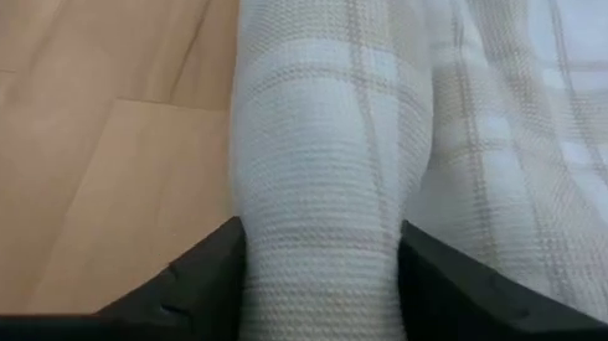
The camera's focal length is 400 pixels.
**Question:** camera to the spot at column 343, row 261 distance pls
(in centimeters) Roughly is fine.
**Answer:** Around 9 cm.

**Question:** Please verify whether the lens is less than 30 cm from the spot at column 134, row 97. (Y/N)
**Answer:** Y.

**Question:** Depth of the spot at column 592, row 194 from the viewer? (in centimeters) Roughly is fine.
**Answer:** Around 13 cm.

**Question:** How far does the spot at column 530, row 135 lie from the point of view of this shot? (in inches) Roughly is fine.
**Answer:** It's roughly 5 in from the lens.

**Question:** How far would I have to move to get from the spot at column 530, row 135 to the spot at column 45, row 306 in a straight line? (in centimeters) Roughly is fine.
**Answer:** The distance is about 16 cm.

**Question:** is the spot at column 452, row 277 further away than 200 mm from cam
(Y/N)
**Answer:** N.

